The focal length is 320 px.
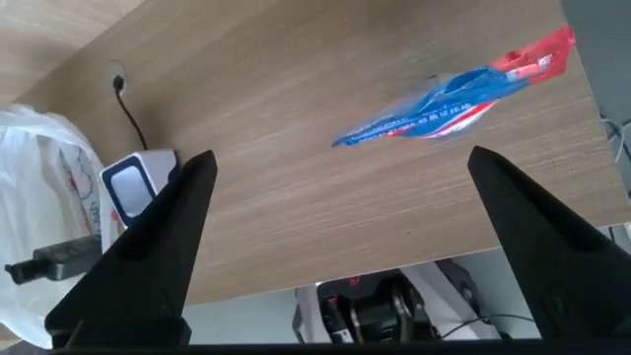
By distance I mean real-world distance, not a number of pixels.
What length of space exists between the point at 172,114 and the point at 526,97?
0.480 m

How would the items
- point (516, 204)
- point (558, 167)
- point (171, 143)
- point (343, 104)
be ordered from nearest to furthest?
point (516, 204) → point (558, 167) → point (343, 104) → point (171, 143)

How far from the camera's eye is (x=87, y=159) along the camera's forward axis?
1.910 feet

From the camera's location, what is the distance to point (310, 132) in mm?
422

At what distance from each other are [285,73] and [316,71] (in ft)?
0.148

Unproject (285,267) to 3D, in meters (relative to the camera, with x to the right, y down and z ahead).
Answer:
(-0.043, 0.130, 0.450)

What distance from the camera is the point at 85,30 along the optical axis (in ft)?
1.721

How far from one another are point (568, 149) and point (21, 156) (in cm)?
80.6

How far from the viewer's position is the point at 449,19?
353mm

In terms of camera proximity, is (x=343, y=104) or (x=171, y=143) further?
(x=171, y=143)

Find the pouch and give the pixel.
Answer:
[458, 94]

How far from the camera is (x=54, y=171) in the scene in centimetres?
59.8

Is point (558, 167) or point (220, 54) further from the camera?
point (220, 54)

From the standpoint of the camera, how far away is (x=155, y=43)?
0.515 metres

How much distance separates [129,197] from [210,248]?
14.0 centimetres

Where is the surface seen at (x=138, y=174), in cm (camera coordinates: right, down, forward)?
(-25.2, -0.1, 45.5)

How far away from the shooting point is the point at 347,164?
1.333 ft

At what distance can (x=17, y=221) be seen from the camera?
0.537 m
